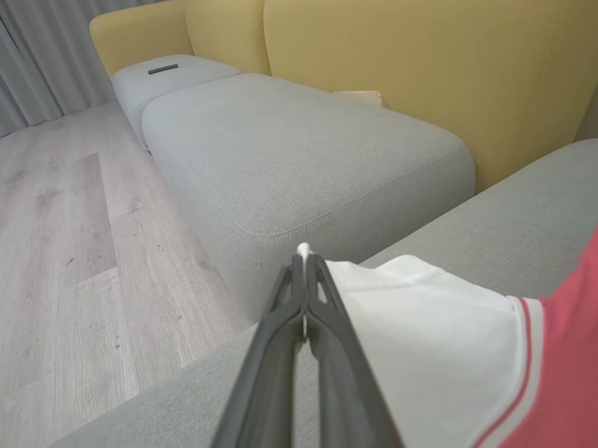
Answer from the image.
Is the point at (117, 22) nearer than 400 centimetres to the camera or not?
yes
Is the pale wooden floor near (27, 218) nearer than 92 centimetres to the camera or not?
no
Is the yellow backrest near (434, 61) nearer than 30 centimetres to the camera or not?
no
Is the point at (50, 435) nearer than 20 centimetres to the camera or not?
no
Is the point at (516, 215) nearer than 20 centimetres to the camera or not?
no
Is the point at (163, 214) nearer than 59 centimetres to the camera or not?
no
